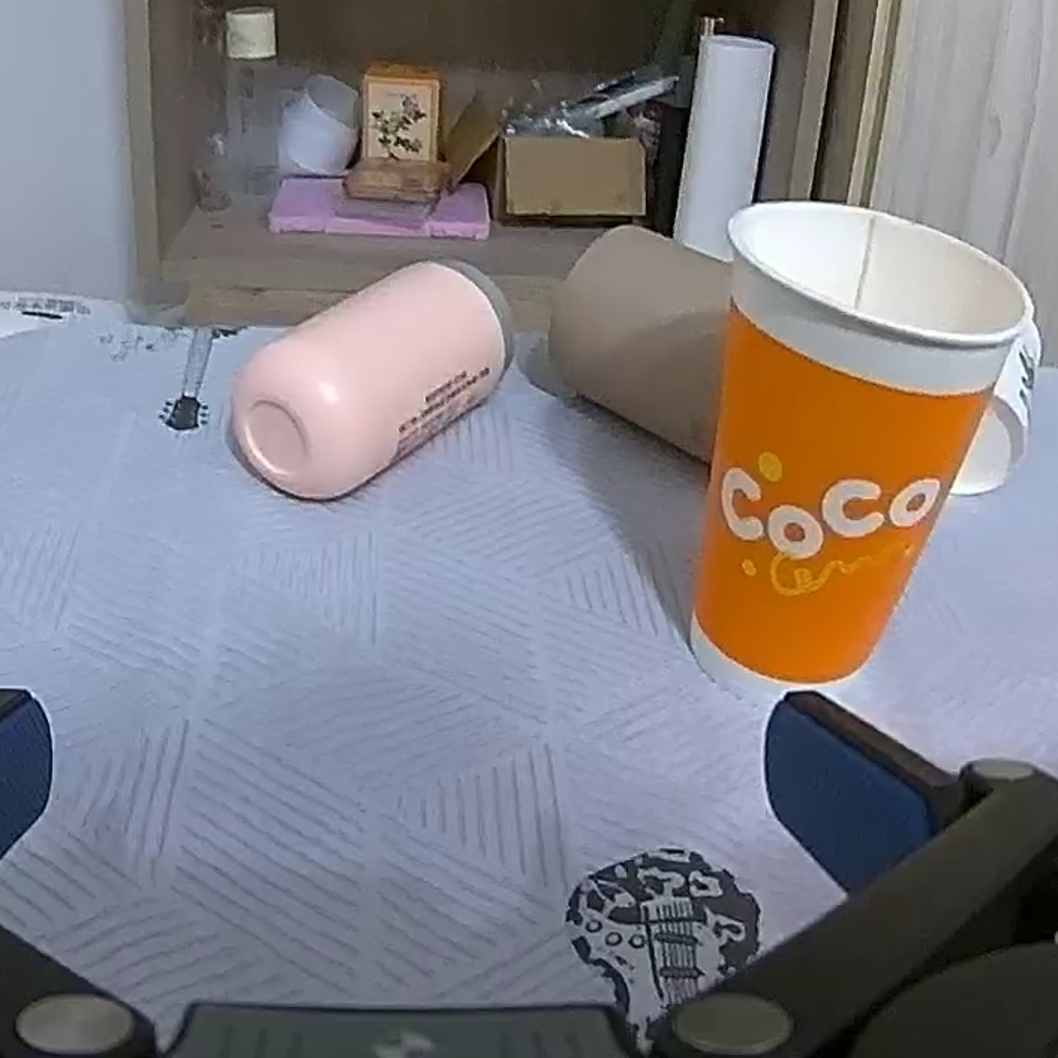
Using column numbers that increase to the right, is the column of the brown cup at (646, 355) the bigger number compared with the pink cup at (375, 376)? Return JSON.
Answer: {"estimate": "yes"}
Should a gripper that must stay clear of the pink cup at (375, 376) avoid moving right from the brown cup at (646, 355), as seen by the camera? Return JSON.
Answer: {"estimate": "no"}
